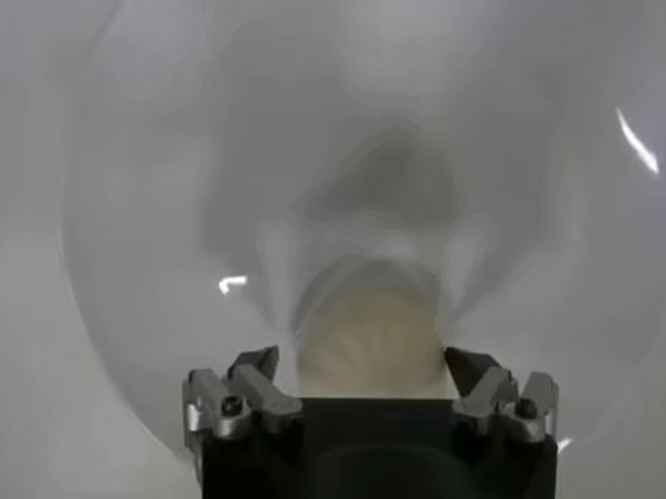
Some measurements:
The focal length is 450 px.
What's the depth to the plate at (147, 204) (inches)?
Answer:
8.9 in
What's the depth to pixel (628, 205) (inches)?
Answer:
9.7 in
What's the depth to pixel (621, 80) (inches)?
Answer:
8.9 in
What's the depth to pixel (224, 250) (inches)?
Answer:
9.4 in
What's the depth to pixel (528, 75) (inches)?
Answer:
9.1 in
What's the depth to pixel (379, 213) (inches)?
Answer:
9.6 in
